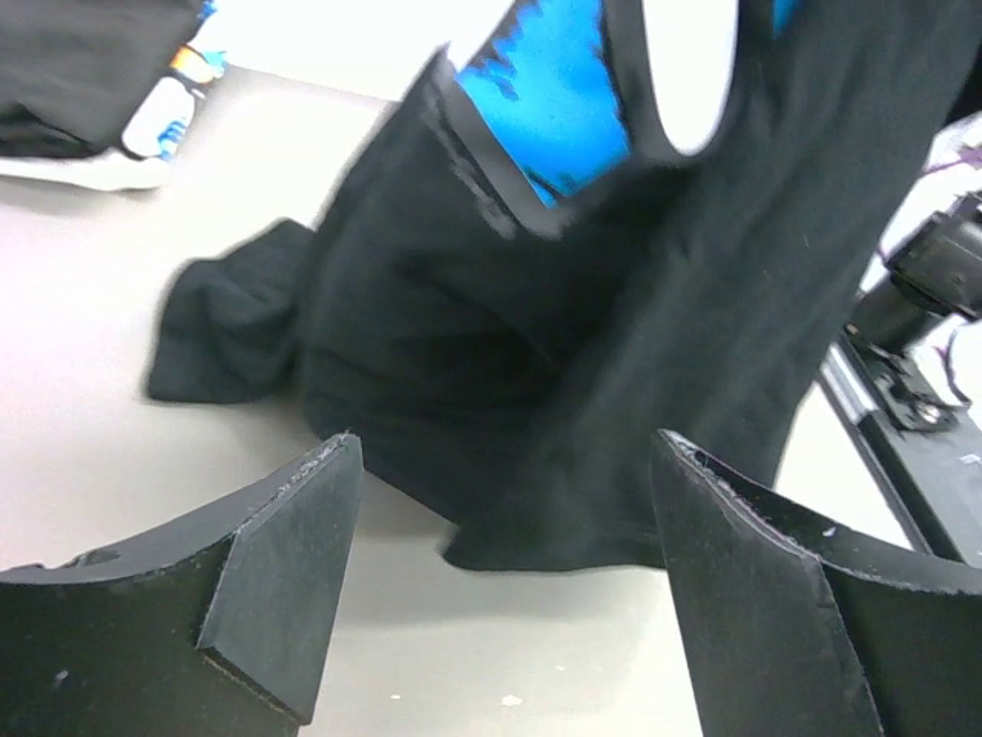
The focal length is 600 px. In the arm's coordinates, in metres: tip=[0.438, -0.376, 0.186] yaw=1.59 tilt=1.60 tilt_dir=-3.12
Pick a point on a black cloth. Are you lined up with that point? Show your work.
Black cloth: pixel (80, 60)
Where the gripper would land if lowered straight down: (415, 648)
Gap right in the image ≈ -0.251 m
Gap up in the image ≈ 0.302 m
Image right, in the arm's axes = (cos(yaw), sin(yaw)) = (cos(1.59), sin(1.59)) = (-0.019, 1.000)
Image up, in the arm's axes = (-sin(yaw), cos(yaw)) = (-1.000, -0.019)
Move = gap right × image right + gap up × image up = -0.251 × (-0.019, 1.000) + 0.302 × (-1.000, -0.019) = (-0.297, -0.257) m
New position = tip + move = (0.438, -0.376) + (-0.297, -0.257) = (0.141, -0.633) m
Distance to move = √((-0.297)² + (-0.257)²) = 0.393 m
Lined up (within 0.02 m)? 0.393 ≥ 0.02, so no
